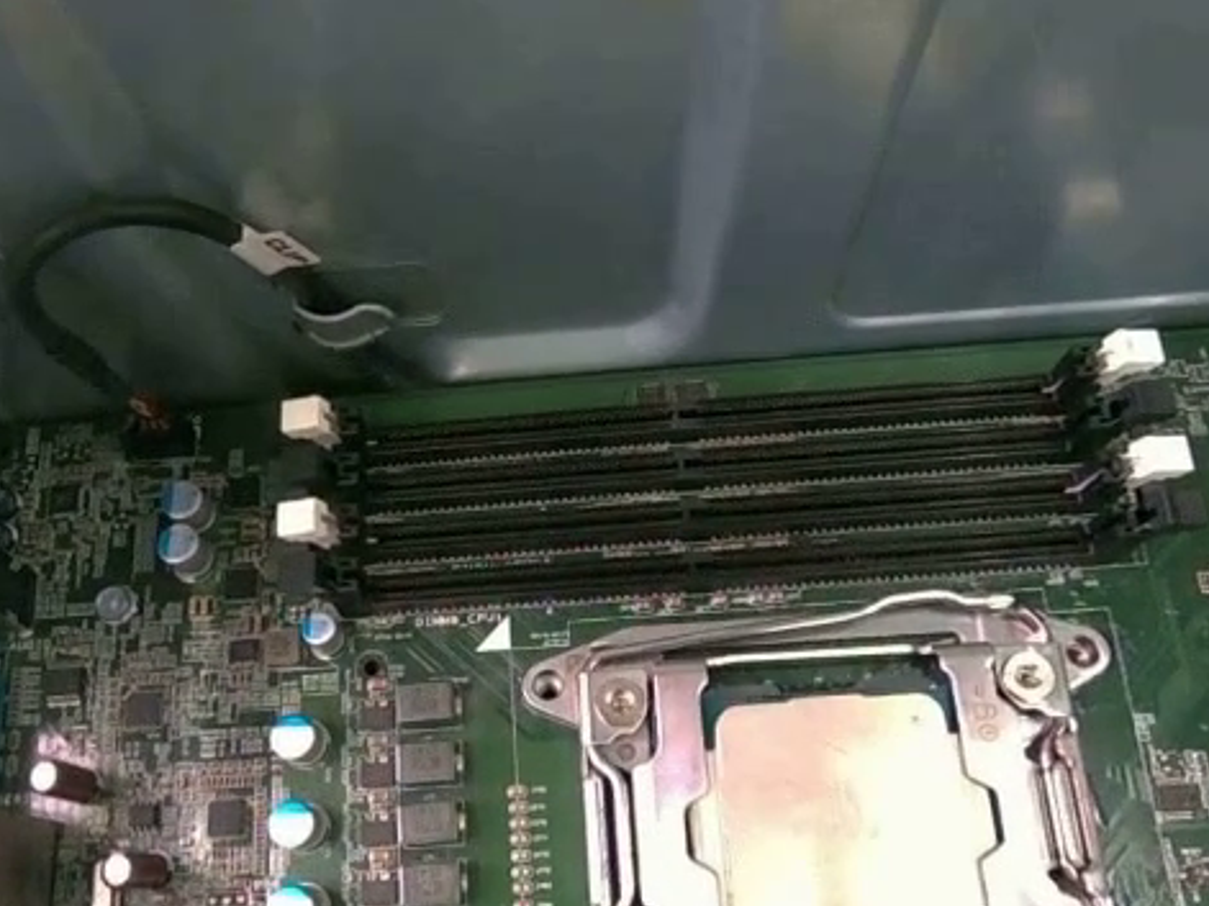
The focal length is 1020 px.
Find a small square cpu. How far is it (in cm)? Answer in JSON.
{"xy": [845, 832], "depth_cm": 16.5}
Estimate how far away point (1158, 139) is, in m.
0.149
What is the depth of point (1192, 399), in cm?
19.1
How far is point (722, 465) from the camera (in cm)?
19.1
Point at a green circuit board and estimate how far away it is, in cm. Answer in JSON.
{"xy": [471, 645], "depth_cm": 18.7}
